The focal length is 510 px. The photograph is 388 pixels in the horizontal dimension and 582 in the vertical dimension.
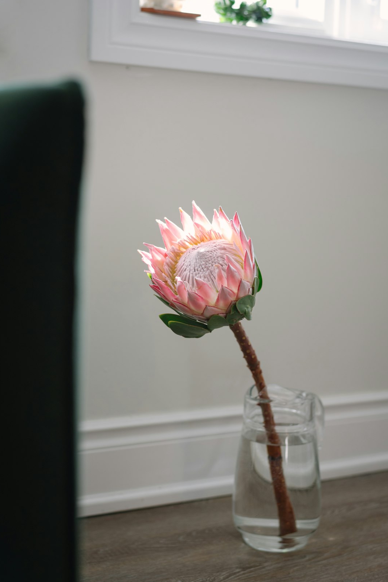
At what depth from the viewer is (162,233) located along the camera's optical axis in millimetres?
775

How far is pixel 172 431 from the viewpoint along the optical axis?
1122mm

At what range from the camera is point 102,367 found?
1.07 meters

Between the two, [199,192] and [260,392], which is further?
[199,192]

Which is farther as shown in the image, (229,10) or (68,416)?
(229,10)

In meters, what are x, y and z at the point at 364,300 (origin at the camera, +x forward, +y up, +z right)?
(1.27, -0.02, 0.43)

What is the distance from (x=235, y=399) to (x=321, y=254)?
40cm

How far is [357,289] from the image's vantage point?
1.26m

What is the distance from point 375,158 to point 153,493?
0.95 m

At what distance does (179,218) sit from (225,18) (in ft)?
1.65

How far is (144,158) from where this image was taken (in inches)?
41.7

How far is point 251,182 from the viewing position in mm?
1148

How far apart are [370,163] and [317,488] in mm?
776

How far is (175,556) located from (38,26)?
1022 mm

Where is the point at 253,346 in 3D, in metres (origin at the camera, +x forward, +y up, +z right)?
(1.17, -0.13, 0.14)

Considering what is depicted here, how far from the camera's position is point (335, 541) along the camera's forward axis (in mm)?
981

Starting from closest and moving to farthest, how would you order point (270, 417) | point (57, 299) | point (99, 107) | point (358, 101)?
point (57, 299), point (270, 417), point (99, 107), point (358, 101)

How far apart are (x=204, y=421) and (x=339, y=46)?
0.91 metres

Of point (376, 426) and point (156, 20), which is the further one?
point (376, 426)

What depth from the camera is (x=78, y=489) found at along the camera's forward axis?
26 cm

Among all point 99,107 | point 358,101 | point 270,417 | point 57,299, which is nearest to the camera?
point 57,299

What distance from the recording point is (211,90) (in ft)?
3.57

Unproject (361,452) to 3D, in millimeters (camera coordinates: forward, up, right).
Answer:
(1290, -410, 426)
